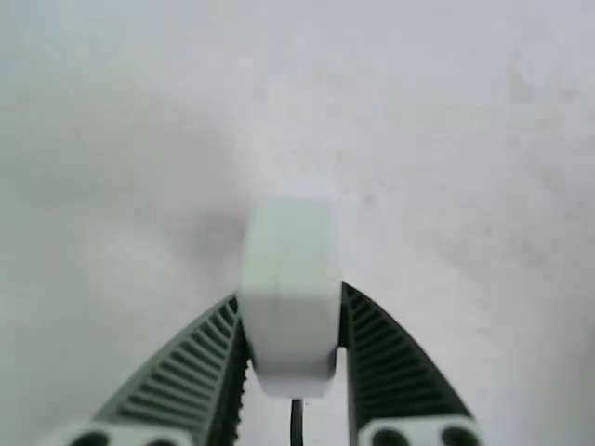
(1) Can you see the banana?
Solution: no
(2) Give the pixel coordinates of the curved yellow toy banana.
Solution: The camera can't see the curved yellow toy banana from here.
(3) Can you see the white block?
Solution: yes
